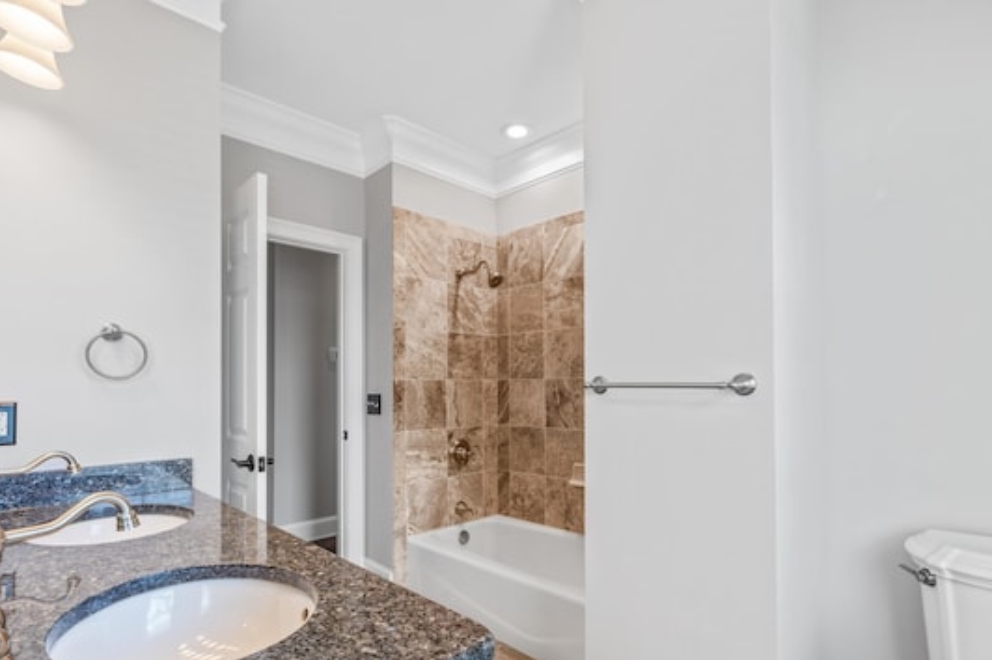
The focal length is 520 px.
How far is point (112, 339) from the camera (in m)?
1.676
